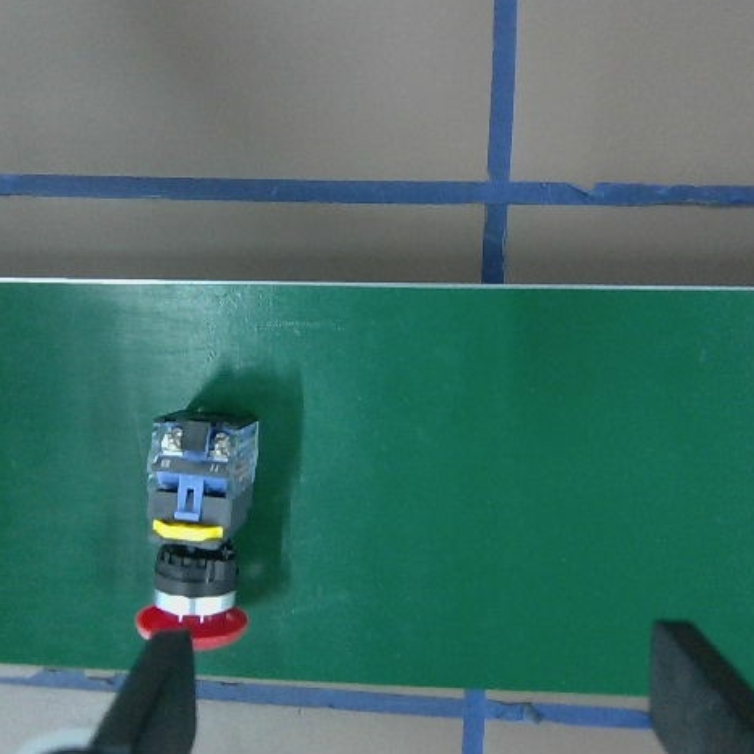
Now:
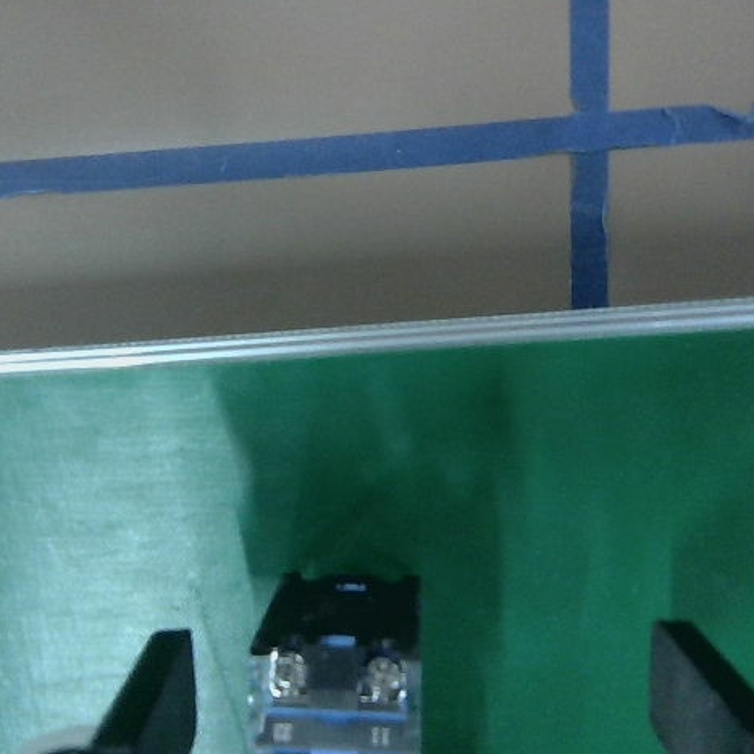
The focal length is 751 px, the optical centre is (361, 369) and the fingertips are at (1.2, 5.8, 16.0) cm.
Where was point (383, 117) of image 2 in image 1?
[375, 173]
